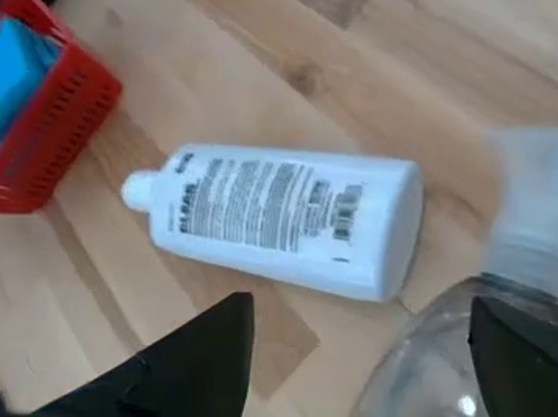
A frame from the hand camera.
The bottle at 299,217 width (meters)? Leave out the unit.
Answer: 0.063
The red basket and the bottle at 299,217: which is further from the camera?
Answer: red basket
